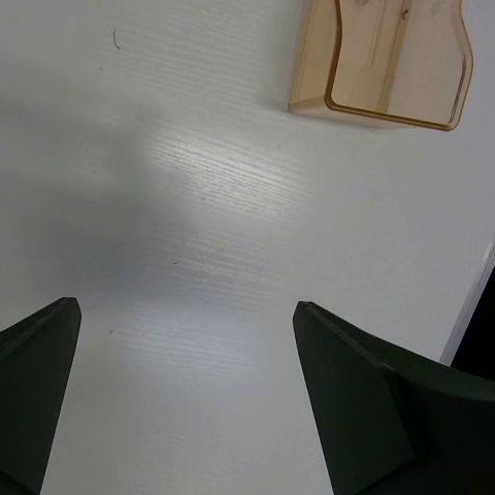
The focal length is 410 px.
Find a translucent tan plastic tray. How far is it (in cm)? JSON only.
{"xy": [385, 62], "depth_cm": 26.8}
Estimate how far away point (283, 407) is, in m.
0.326
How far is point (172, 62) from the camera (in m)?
0.251
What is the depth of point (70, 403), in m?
0.299
